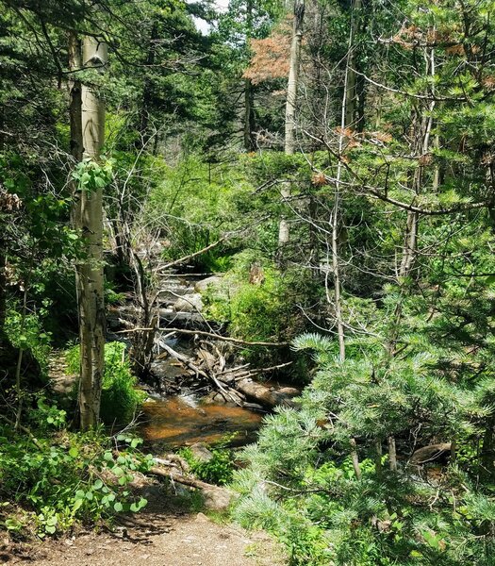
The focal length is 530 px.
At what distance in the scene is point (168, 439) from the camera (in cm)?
722

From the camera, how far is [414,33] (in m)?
3.30

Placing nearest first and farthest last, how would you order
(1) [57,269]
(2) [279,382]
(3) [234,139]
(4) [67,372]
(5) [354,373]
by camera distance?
(5) [354,373]
(1) [57,269]
(4) [67,372]
(2) [279,382]
(3) [234,139]

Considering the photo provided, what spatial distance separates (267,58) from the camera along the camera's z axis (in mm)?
17953

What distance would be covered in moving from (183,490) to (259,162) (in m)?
6.21

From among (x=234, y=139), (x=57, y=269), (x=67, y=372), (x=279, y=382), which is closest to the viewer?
(x=57, y=269)

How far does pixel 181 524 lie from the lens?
452 cm

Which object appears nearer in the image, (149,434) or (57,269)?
(57,269)

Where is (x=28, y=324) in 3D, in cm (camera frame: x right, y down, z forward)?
(-287, 55, 691)

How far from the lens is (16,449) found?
12.6ft

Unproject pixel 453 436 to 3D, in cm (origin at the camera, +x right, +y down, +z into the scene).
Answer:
(105, 78, 269)

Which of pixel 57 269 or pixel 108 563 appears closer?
pixel 108 563

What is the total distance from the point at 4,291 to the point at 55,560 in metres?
3.05

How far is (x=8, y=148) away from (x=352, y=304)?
13.8 ft

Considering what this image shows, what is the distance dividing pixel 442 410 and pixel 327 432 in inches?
25.1

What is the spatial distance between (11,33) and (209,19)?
20.9m

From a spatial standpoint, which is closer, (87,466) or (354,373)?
(354,373)

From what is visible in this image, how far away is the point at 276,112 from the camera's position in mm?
19781

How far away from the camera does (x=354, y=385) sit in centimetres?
251

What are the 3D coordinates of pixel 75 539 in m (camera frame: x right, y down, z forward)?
(-1.20, 1.79, 3.69)

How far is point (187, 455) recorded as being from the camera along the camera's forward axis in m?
6.09

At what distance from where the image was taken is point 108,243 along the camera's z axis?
31.8ft

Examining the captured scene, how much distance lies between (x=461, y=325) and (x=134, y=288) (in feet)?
22.2
